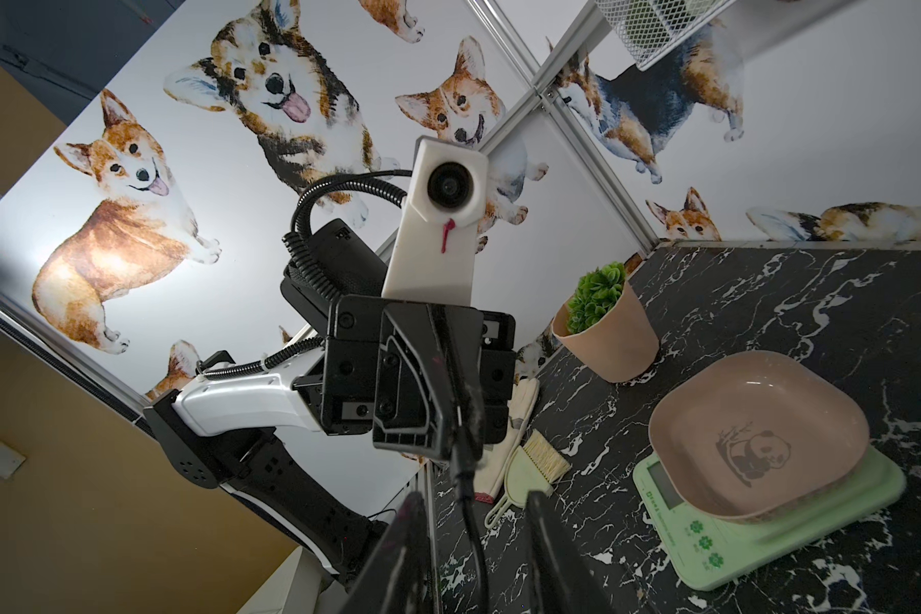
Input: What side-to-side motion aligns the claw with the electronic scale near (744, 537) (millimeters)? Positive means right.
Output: +218
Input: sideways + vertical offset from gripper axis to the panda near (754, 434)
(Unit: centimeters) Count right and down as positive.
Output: (+26.0, +15.3)
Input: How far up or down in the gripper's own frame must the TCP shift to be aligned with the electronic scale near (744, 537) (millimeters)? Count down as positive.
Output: +193
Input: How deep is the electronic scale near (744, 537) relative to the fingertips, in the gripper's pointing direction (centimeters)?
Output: 11.4
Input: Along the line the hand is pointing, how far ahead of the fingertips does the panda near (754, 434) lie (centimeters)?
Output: 18.1
